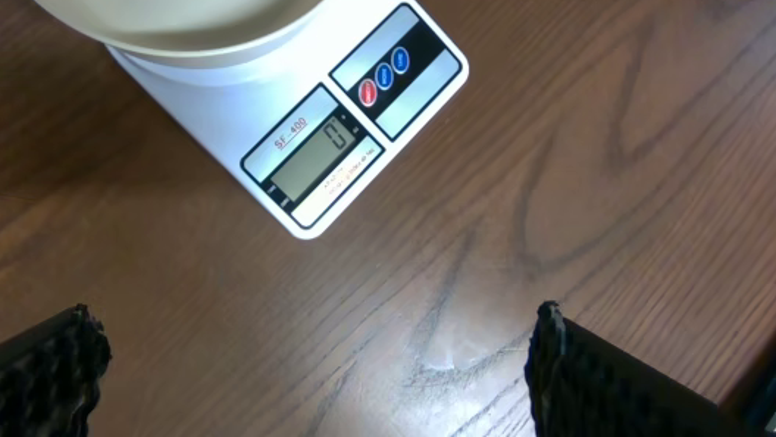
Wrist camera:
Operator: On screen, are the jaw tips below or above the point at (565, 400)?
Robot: In the 2D image, the jaw tips are above the point at (565, 400).
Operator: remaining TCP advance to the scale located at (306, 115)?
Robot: 19.0 cm or so.
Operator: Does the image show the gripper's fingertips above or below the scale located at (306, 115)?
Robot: In the image, the gripper's fingertips are below the scale located at (306, 115).
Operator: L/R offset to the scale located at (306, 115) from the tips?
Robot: It's 0.8 cm left.
